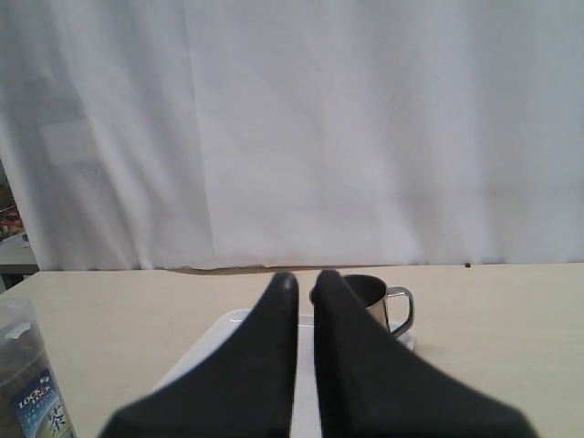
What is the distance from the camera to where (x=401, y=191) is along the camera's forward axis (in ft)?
2.151

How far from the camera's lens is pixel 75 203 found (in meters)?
0.837

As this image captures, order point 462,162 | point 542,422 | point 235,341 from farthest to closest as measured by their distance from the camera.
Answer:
point 462,162 → point 542,422 → point 235,341

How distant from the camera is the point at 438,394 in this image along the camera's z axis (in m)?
0.061

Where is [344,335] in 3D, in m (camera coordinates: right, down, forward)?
(0.010, 0.025, 0.082)

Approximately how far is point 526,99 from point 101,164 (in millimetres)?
662

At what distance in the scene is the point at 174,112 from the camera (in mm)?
715

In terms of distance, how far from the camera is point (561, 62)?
549 millimetres

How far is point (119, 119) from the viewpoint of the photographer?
2.449ft

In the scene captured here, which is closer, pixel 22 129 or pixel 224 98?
pixel 224 98

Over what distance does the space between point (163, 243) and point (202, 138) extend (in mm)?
218

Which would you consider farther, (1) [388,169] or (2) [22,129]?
(2) [22,129]

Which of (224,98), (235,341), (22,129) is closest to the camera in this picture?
(235,341)

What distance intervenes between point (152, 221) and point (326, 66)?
0.409 metres

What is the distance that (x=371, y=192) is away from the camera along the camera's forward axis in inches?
26.29

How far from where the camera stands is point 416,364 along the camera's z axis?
72 mm

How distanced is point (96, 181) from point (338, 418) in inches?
32.01

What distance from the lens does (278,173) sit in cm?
69.5

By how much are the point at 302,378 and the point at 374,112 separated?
36.0cm

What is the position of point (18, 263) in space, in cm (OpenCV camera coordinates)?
(-67.3, 15.4, 112.3)

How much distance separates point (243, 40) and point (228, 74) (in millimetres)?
53

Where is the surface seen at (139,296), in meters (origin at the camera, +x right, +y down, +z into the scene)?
(-0.250, 0.156, 0.743)

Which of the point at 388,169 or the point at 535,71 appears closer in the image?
the point at 535,71
